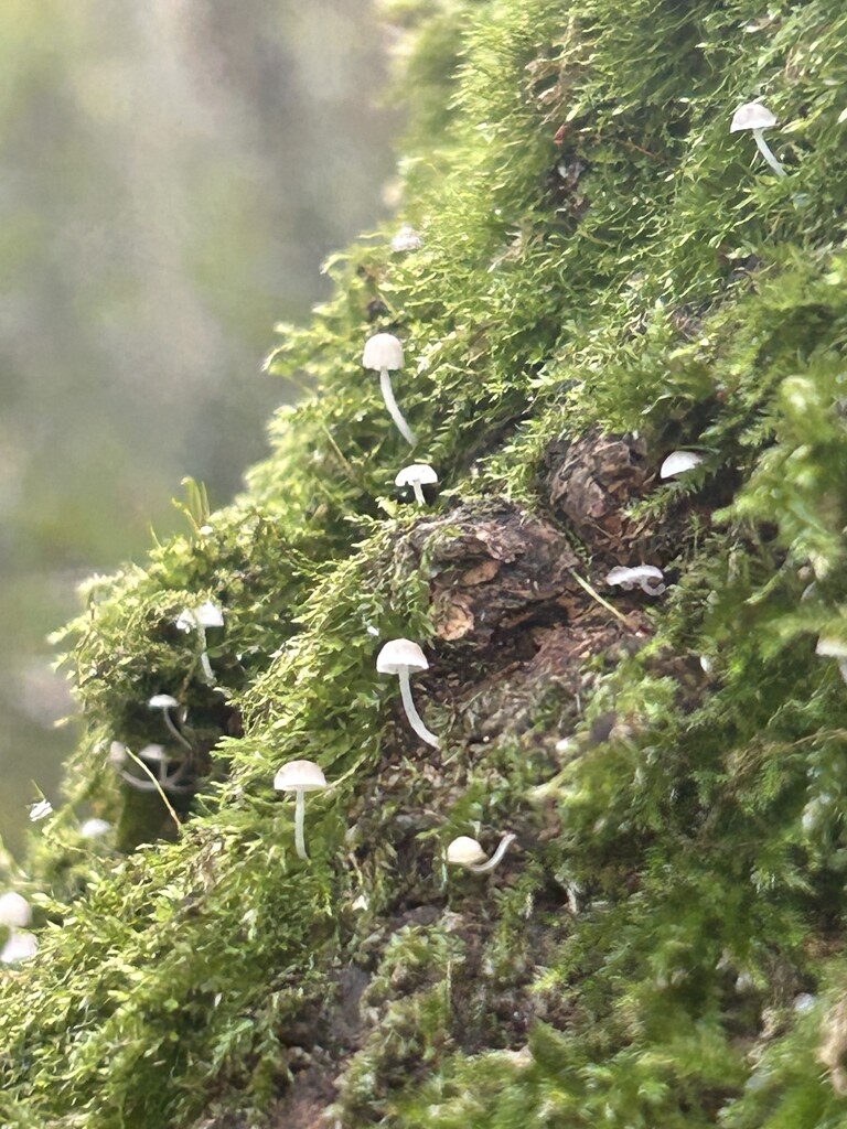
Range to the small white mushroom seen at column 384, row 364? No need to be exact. around 0.16m
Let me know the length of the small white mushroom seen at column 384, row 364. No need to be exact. around 0.02m
